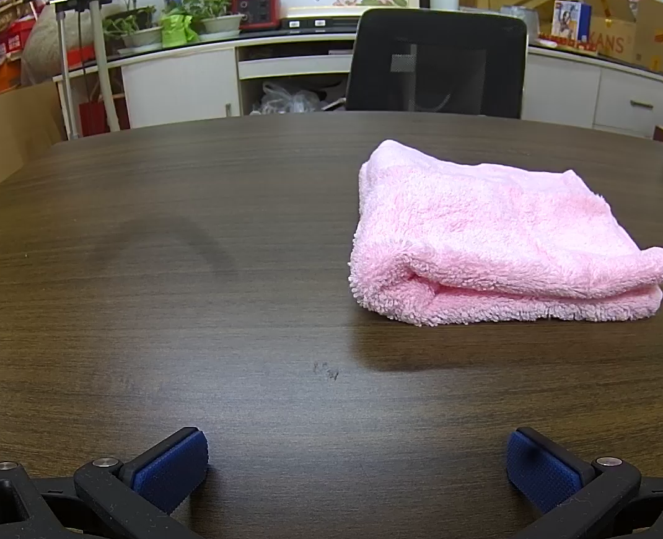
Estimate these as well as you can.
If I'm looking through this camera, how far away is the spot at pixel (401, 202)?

Roughly 22.8 cm.

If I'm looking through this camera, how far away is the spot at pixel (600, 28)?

Roughly 148.7 cm.

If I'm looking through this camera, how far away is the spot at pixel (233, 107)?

Roughly 145.9 cm.

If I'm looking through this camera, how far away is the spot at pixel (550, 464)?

Roughly 10.0 cm.

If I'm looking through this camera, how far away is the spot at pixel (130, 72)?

Roughly 138.5 cm.

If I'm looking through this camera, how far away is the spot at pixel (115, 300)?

Roughly 22.8 cm.

